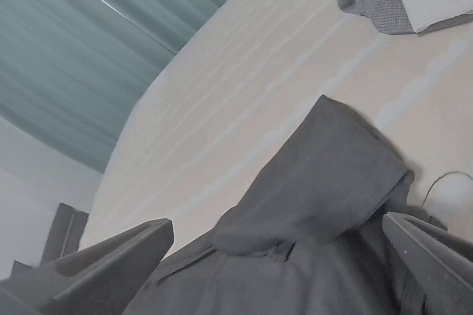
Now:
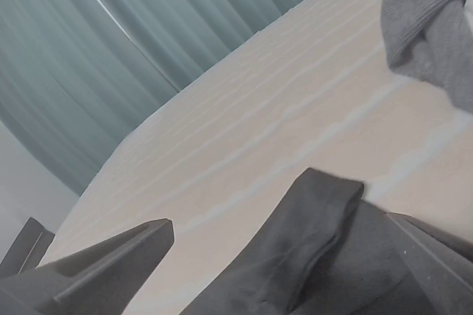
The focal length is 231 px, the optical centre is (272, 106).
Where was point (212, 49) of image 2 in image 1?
[201, 9]
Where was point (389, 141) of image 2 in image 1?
[336, 57]
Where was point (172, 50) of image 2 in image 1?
[163, 16]
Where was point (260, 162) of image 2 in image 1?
[258, 88]
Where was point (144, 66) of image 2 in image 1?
[139, 37]
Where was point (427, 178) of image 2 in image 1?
[355, 75]
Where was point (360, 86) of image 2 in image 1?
[322, 25]
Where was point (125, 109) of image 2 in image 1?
[129, 82]
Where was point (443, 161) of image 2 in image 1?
[366, 64]
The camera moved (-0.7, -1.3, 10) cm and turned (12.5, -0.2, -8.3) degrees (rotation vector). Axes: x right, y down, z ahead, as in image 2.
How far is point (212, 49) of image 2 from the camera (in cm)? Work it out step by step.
In image 1: (201, 9)
Lens distortion: too large to triangulate
Depth: about 128.5 cm
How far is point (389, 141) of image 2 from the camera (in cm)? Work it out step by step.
In image 1: (336, 57)
Lens distortion: too large to triangulate
Depth: about 15.2 cm
